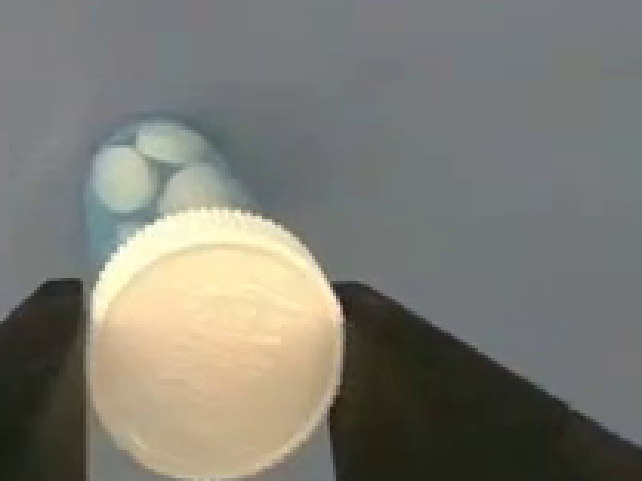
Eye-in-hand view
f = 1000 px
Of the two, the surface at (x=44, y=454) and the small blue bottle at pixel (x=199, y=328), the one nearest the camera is the surface at (x=44, y=454).
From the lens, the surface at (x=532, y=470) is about 7 cm away.
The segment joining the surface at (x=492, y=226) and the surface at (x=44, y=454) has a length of 11 cm.
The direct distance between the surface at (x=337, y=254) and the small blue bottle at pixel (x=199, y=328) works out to 7 cm.
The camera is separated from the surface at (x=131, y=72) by 14 cm.
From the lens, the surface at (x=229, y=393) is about 10 cm away.
